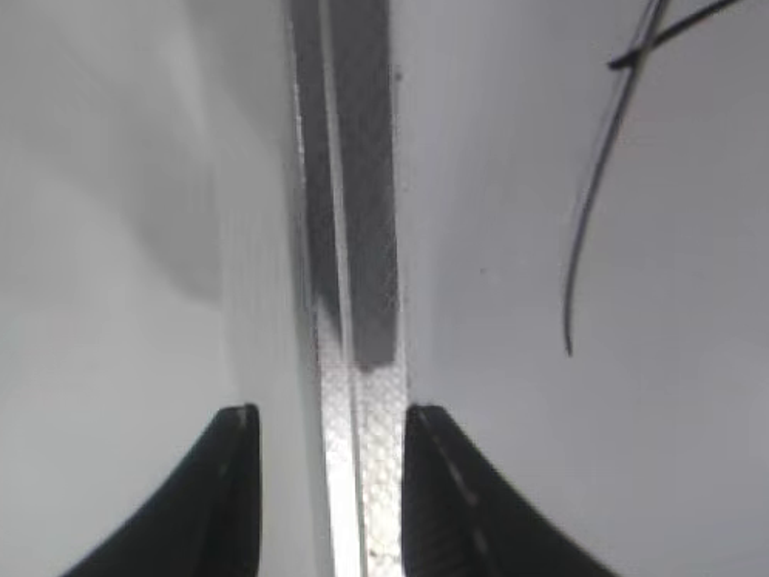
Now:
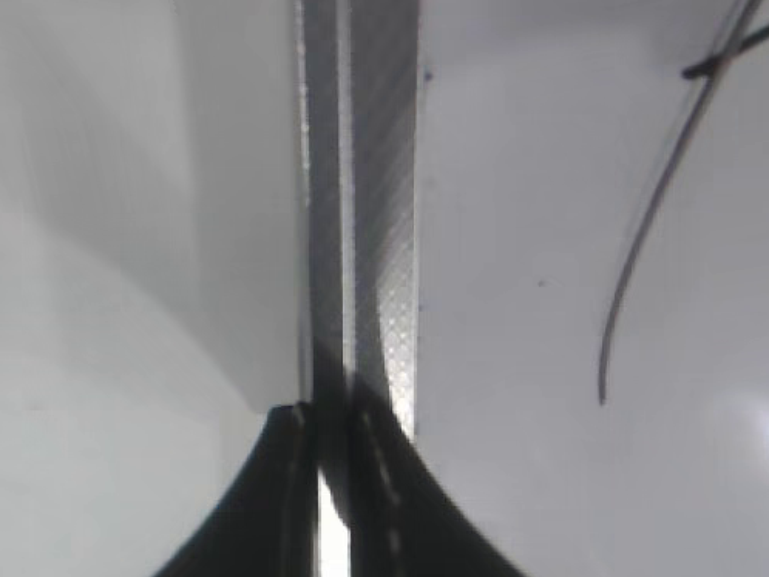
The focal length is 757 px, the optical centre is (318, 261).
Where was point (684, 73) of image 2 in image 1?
[611, 65]
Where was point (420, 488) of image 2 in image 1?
on the gripper
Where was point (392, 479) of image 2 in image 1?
on the gripper
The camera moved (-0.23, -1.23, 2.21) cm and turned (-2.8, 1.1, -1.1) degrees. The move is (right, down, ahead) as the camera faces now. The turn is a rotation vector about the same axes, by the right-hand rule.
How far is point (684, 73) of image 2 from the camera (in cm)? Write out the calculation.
In image 1: (611, 65)
Lens distortion: small
Without the rotation = (611, 65) rotated by (2.8, -1.1, 1.1) degrees = (602, 32)
Shift in x = 602 − 684 = -82 px
Pixels from centre = 602 − 318 = 284 px
Depth = (focal length × move right − pixels from centre × move ahead) ÷ shift = (757 × (-0.23) − 284 × 2.21) ÷ (-82) = (-174.11 − 627.64) ÷ (-82) = -801.75 ÷ (-82) = 9.8 cm
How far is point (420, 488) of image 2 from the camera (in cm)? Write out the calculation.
In image 1: it moves with the camera, so can't triangulate
Estimated depth ≈ 9.1 cm
